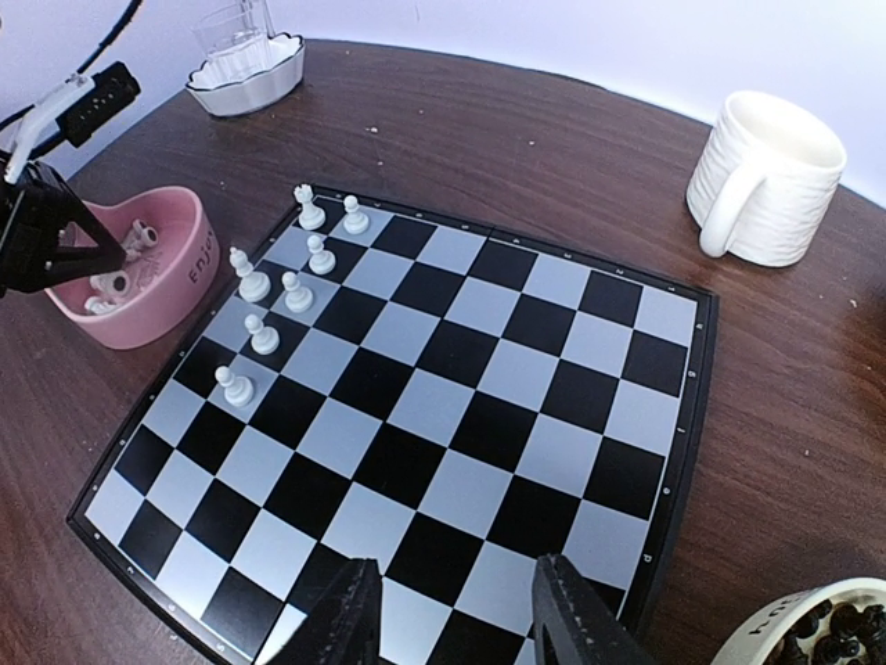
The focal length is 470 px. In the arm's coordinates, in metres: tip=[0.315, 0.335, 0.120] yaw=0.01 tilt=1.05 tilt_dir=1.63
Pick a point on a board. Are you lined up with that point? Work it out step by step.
Board: pixel (481, 401)
Going straight down, the gripper lands at: (477, 602)
Error right in the picture ≈ 0.004 m
Error up in the picture ≈ 0.091 m
Picture right, in the arm's axes = (cos(yaw), sin(yaw)) = (cos(0.01), sin(0.01)) = (1.000, 0.010)
Picture up, in the arm's axes = (-sin(yaw), cos(yaw)) = (-0.010, 1.000)
Move = error right × picture right + error up × picture up = 0.004 × (1.000, 0.010) + 0.091 × (-0.010, 1.000) = (0.003, 0.091) m
Goal = tip + move = (0.315, 0.335) + (0.003, 0.091) = (0.318, 0.426) m
Length of the move = √(0.003² + 0.091²) = 0.091 m
Lined up (within 0.02 m)? 0.091 ≥ 0.02, so no
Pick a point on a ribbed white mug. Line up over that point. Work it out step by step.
Ribbed white mug: pixel (764, 180)
Going straight down, the gripper lands at: (477, 602)
Error right in the picture ≈ 0.183 m
Error up in the picture ≈ 0.193 m
Picture right, in the arm's axes = (cos(yaw), sin(yaw)) = (cos(0.01), sin(0.01)) = (1.000, 0.010)
Picture up, in the arm's axes = (-sin(yaw), cos(yaw)) = (-0.010, 1.000)
Move = error right × picture right + error up × picture up = 0.183 × (1.000, 0.010) + 0.193 × (-0.010, 1.000) = (0.181, 0.195) m
Goal = tip + move = (0.315, 0.335) + (0.181, 0.195) = (0.496, 0.530) m
Length of the move = √(0.181² + 0.195²) = 0.266 m
Lined up before the move (within 0.02 m)? 0.266 ≥ 0.02, so no
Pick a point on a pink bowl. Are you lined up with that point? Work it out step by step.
Pink bowl: pixel (173, 273)
Going straight down, the gripper lands at: (477, 602)
Error right in the picture ≈ -0.180 m
Error up in the picture ≈ 0.170 m
Picture right, in the arm's axes = (cos(yaw), sin(yaw)) = (cos(0.01), sin(0.01)) = (1.000, 0.010)
Picture up, in the arm's axes = (-sin(yaw), cos(yaw)) = (-0.010, 1.000)
Move = error right × picture right + error up × picture up = -0.180 × (1.000, 0.010) + 0.170 × (-0.010, 1.000) = (-0.182, 0.168) m
Goal = tip + move = (0.315, 0.335) + (-0.182, 0.168) = (0.133, 0.503) m
Length of the move = √((-0.182)² + 0.168²) = 0.248 m
Lined up (within 0.02 m)? 0.248 ≥ 0.02, so no
